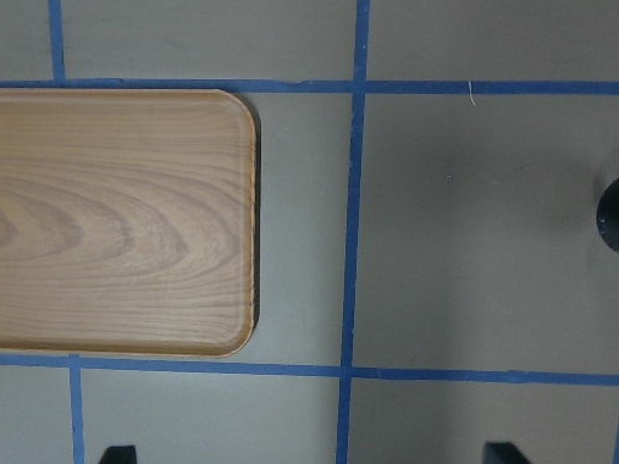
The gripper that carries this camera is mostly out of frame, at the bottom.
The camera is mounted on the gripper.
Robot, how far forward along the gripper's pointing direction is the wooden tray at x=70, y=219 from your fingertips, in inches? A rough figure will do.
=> 13 inches
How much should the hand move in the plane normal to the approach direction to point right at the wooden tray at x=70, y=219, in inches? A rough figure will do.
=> left 7 inches, then up 2 inches
